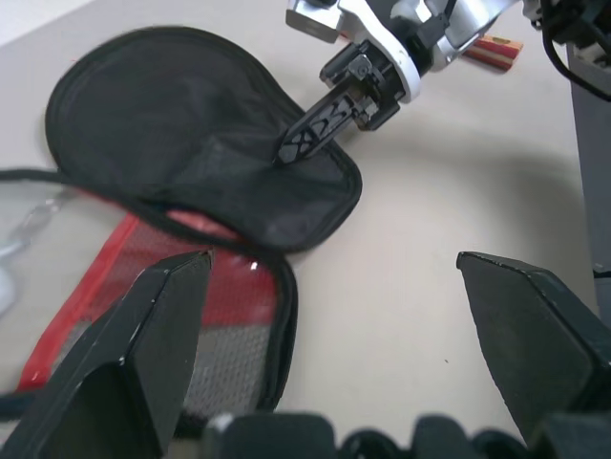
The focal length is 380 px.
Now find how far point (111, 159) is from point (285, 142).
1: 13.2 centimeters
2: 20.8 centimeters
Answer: 1: 13.2 centimeters
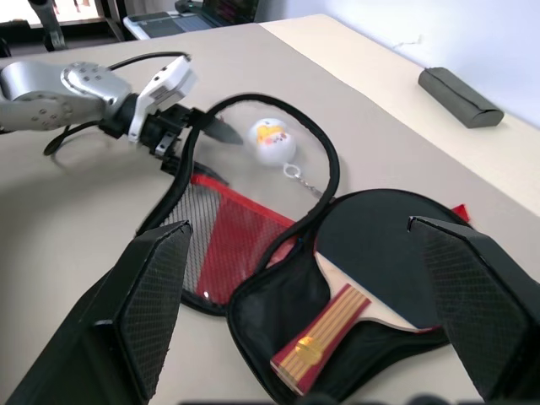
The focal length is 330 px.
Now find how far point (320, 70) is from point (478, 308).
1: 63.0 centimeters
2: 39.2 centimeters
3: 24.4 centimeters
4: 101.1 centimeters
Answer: 1: 63.0 centimeters
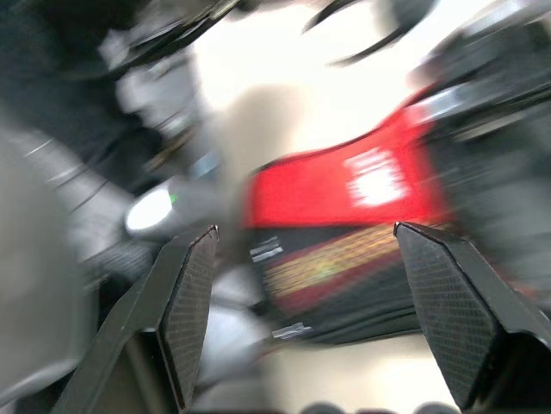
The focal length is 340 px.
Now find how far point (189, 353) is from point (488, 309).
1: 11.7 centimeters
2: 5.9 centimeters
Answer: 2: 5.9 centimeters
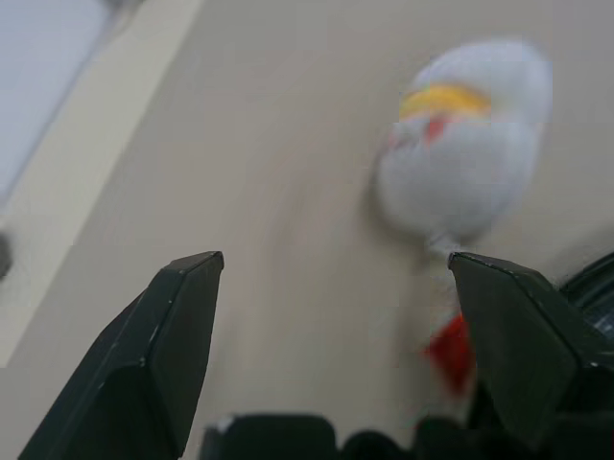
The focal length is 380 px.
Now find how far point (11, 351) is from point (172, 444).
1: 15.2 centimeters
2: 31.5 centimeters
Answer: 2: 31.5 centimeters
